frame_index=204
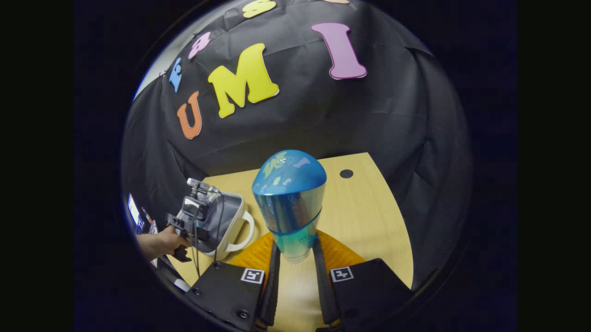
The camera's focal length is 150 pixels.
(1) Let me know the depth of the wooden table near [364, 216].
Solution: around 37.4 centimeters
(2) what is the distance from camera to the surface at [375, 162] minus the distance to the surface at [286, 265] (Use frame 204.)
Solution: around 38.4 centimeters
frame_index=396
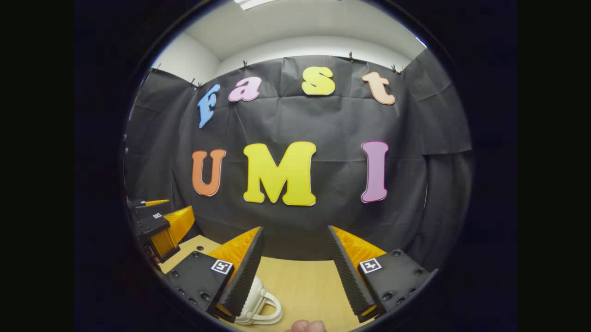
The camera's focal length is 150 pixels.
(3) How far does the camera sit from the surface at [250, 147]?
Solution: around 74.5 centimeters
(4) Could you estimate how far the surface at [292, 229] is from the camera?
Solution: around 66.2 centimeters
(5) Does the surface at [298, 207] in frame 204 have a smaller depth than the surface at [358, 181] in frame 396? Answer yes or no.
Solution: yes
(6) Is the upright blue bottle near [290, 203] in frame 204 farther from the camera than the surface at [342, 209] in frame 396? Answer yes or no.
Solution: no
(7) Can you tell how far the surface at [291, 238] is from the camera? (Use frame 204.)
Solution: around 8.8 centimeters
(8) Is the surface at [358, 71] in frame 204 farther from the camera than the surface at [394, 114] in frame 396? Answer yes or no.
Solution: no
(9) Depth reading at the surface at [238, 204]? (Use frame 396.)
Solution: around 73.3 centimeters
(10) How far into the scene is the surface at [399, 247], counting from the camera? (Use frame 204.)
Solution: around 24.6 centimeters
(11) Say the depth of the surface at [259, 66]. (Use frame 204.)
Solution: around 46.9 centimeters
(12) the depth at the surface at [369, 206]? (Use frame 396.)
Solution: around 63.6 centimeters
